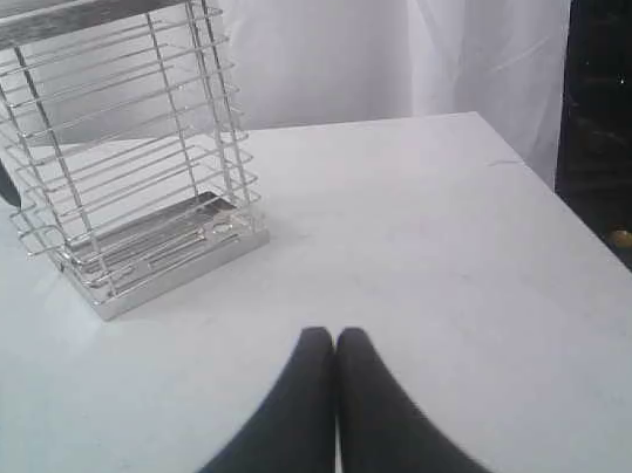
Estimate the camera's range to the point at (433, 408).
339 millimeters.
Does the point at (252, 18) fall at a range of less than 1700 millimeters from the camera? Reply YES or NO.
YES.
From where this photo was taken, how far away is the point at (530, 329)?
392 millimeters.
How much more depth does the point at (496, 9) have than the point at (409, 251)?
217 millimeters.
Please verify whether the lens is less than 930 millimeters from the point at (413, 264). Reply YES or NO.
YES.
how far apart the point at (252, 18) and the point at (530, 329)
501 millimeters.
